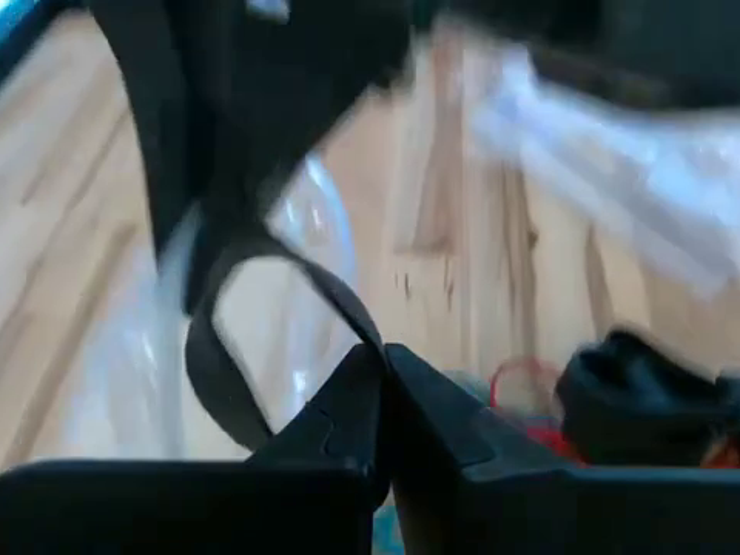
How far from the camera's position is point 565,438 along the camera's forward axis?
0.656ft

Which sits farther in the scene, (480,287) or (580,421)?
(480,287)

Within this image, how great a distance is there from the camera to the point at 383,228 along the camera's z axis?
289 mm

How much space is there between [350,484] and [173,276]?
0.095 m

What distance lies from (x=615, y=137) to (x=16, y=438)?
0.369 metres

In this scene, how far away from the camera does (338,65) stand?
0.087 m

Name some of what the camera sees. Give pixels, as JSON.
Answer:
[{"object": "wide black rubber band", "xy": [215, 347]}]

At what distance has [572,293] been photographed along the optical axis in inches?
9.96

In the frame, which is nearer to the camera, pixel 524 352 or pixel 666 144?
pixel 524 352

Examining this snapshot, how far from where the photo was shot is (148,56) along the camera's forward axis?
92mm

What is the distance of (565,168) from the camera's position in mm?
299

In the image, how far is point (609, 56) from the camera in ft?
0.248

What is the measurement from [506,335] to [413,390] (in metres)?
0.173

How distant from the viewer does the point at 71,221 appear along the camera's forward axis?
32.1cm

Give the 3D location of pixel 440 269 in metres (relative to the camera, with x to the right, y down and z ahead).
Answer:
(0.037, -0.004, 0.269)

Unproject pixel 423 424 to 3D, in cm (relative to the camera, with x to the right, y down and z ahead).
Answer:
(0.8, 2.2, 7.4)

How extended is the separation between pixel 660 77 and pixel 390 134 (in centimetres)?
27.1

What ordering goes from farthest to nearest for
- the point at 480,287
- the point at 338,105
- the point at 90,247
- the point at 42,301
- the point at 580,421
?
1. the point at 90,247
2. the point at 42,301
3. the point at 480,287
4. the point at 580,421
5. the point at 338,105
